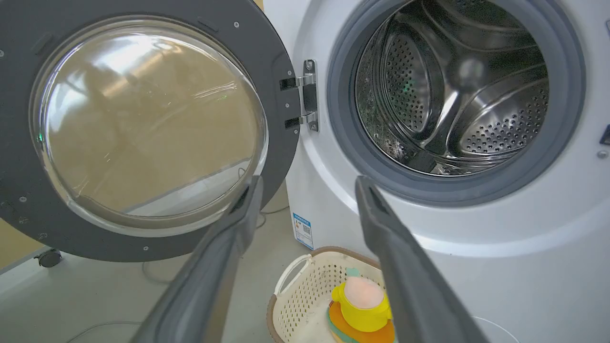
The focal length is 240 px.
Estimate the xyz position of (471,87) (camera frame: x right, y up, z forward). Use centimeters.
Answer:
(43.9, 21.7, 59.6)

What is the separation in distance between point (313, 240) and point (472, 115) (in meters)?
0.56

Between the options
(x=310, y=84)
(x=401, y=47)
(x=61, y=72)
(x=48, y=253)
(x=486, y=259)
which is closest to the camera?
(x=61, y=72)

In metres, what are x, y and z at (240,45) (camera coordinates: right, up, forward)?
(-0.097, 0.194, 0.359)

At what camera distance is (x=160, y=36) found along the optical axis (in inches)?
11.98

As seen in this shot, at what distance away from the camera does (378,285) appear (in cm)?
50.4

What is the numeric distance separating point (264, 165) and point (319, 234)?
11.19 inches

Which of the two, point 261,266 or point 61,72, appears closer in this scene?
point 61,72

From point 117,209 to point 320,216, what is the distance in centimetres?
41.9

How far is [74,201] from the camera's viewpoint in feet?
1.06

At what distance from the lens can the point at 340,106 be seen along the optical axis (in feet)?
1.47

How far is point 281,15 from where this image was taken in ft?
1.40

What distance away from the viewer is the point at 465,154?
0.68m

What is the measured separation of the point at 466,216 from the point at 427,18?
1.713 feet

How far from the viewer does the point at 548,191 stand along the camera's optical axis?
0.28m

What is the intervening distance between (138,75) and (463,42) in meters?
0.69

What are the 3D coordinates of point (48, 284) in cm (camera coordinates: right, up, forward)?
(-81.8, -36.6, 70.0)

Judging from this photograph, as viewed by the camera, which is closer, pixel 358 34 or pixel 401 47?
pixel 358 34

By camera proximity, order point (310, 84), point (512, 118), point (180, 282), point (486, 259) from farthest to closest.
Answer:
1. point (512, 118)
2. point (310, 84)
3. point (486, 259)
4. point (180, 282)

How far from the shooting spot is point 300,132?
0.52 meters

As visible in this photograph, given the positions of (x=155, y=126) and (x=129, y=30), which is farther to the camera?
(x=155, y=126)

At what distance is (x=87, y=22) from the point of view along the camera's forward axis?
26.5cm

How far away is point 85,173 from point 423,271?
423 millimetres
